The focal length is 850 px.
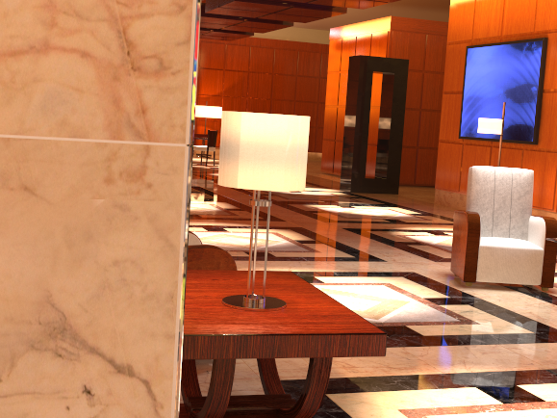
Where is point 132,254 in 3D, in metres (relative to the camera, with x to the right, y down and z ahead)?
(-0.27, 0.08, 1.58)

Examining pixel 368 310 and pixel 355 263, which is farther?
pixel 355 263

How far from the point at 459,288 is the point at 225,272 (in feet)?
11.1

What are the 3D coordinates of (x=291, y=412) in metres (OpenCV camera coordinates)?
(0.05, 0.79, 3.30)

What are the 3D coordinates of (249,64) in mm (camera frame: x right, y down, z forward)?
(-906, -4536, 26696)

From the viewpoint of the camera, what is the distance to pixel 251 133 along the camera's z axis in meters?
3.08

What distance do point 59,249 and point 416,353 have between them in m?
3.52

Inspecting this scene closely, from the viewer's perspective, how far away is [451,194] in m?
14.0

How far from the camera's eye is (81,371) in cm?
157

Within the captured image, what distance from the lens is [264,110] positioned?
2700 cm

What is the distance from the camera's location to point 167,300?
5.29 feet

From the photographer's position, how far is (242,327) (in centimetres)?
292

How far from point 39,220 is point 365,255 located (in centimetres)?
685

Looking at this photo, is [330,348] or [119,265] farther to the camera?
[330,348]

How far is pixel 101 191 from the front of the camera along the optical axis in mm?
1546

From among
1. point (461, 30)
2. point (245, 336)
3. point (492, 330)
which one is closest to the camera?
point (245, 336)

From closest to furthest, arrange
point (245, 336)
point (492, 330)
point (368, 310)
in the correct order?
point (245, 336) < point (492, 330) < point (368, 310)

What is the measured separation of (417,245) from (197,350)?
666 cm

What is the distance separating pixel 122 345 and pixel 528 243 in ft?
19.4

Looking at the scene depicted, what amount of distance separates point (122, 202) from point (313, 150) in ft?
86.1

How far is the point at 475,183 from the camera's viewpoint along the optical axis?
7285 mm

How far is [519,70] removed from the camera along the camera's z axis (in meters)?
12.1

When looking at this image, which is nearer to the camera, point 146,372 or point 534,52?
point 146,372
